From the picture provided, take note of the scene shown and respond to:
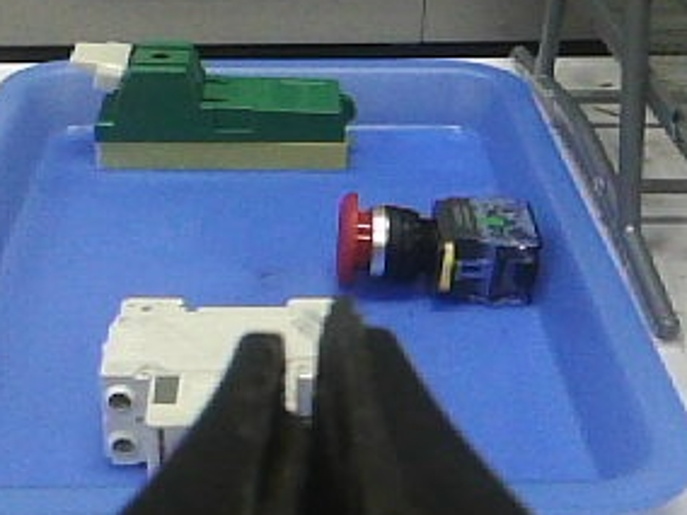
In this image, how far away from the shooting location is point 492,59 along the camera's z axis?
68.3 cm

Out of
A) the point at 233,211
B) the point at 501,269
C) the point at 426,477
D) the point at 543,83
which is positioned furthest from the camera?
the point at 543,83

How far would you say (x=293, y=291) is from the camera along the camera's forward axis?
1.531ft

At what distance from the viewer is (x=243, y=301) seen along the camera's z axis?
0.46m

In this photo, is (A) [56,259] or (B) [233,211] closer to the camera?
(A) [56,259]

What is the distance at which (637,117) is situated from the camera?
480 millimetres

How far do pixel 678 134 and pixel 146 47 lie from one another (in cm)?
25.0

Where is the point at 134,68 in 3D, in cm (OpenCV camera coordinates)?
(-9.5, -8.5, 53.2)

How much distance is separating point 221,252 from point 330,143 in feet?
0.29

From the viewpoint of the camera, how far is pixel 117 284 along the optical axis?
0.47 m

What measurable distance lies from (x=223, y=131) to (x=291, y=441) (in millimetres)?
444

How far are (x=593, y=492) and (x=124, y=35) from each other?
1.409ft

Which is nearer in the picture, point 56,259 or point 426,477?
point 426,477

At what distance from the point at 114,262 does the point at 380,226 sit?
0.11 m

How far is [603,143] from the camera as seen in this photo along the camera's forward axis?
22.48 inches

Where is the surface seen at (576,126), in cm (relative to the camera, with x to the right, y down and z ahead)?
(11.1, -6.2, 56.5)

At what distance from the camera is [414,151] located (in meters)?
0.57

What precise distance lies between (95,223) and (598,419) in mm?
231

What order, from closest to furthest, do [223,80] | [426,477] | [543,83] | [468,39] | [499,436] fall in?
[426,477] < [499,436] < [223,80] < [543,83] < [468,39]

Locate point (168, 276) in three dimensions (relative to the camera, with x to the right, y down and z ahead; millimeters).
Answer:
(-70, 8, 474)

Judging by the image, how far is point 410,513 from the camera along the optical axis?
82mm

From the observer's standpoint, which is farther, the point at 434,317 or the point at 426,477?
the point at 434,317

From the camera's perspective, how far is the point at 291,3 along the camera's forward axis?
666 mm
